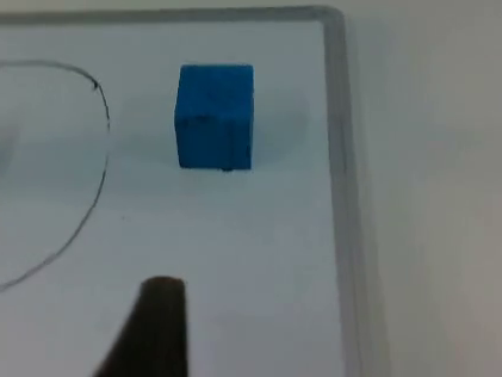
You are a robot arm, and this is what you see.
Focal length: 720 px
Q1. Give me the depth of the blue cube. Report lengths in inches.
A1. approx. 18.7 in

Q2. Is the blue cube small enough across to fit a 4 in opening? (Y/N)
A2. Y

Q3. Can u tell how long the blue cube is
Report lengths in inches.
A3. approx. 2.8 in

